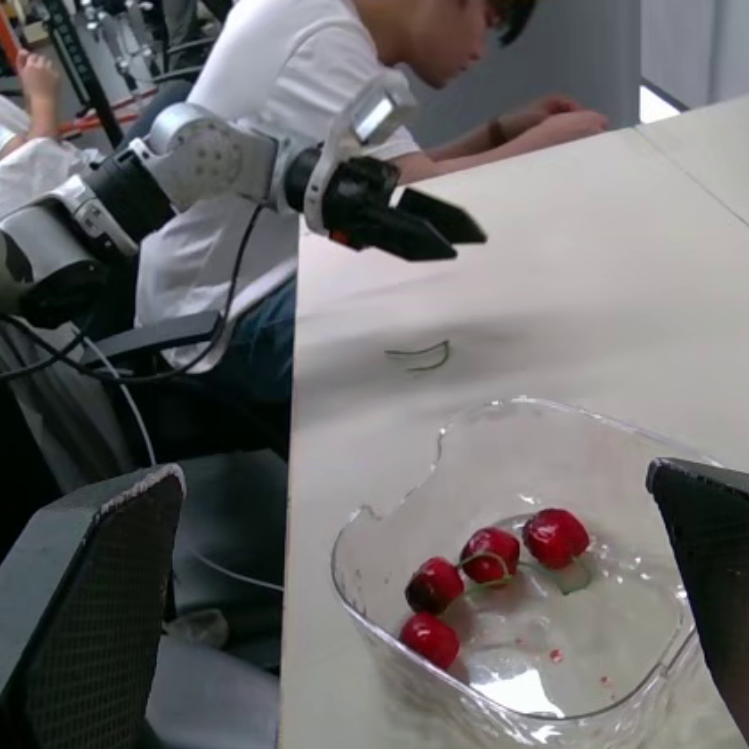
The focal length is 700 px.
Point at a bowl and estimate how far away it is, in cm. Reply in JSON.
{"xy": [563, 684], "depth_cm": 31.2}
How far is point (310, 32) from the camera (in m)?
0.850
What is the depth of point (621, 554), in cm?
35.3
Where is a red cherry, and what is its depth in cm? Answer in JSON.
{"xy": [424, 636], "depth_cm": 33.3}
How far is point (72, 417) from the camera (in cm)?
115.1
